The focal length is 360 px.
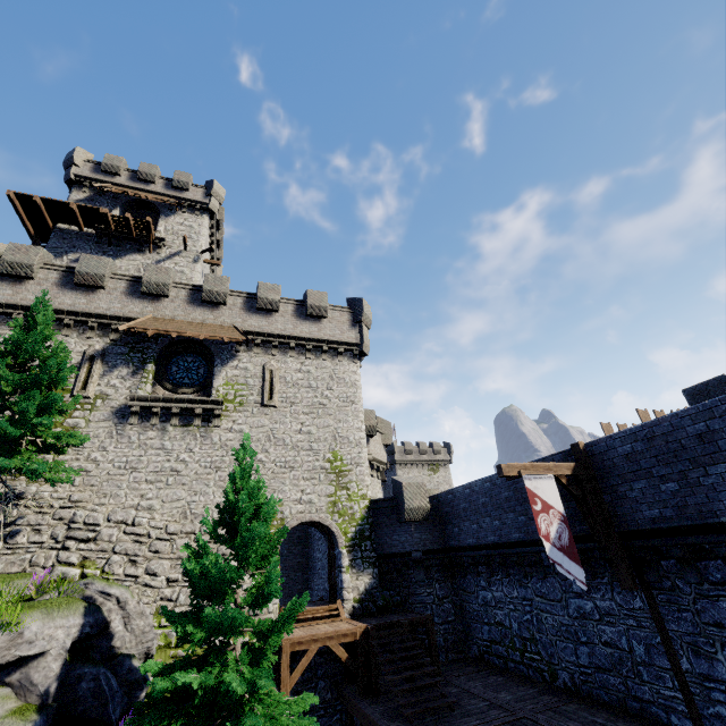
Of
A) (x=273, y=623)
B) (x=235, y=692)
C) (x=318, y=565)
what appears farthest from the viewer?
(x=318, y=565)

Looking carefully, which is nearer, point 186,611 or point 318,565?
point 186,611

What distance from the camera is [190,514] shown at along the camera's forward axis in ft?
52.7

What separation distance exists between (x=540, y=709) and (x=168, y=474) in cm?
1604

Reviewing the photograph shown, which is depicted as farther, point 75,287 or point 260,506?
point 75,287

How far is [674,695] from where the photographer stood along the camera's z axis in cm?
914

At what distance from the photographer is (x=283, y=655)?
12695 millimetres

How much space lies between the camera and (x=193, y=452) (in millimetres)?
17297

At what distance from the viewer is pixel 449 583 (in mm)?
17688

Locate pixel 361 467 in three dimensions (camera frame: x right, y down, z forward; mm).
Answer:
(-93, 5704, 19734)

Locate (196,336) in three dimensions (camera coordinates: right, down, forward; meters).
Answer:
(-8.78, -1.41, 19.17)

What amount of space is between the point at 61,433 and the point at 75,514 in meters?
3.70

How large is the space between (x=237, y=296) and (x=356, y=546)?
15317mm

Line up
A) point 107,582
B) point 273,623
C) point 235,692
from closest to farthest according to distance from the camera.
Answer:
point 235,692 < point 273,623 < point 107,582

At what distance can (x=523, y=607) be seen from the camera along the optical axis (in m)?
13.8

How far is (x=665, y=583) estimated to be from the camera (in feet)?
31.4

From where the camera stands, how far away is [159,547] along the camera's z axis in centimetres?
1474

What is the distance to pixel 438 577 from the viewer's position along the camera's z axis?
57.8ft

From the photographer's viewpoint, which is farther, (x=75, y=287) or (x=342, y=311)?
(x=342, y=311)

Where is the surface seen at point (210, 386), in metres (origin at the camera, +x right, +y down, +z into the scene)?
(-8.15, 1.24, 19.39)

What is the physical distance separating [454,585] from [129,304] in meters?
21.9

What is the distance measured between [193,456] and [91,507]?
415cm

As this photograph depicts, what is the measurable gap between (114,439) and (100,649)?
29.2ft
